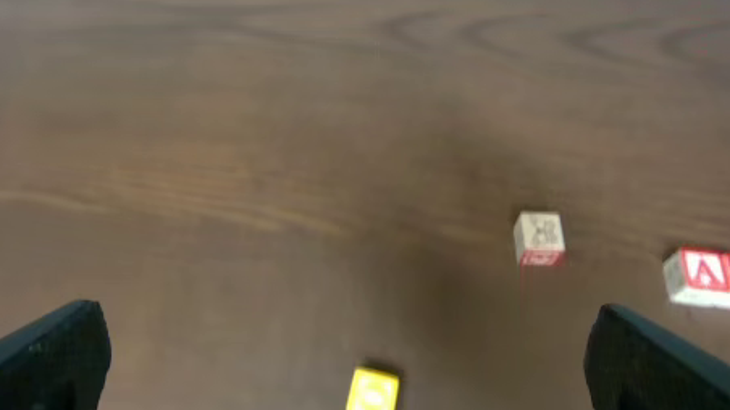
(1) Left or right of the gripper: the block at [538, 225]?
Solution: right
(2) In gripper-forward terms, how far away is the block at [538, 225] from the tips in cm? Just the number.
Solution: 26.5
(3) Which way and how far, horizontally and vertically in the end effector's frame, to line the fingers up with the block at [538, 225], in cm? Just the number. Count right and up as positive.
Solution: (15.0, -16.2)
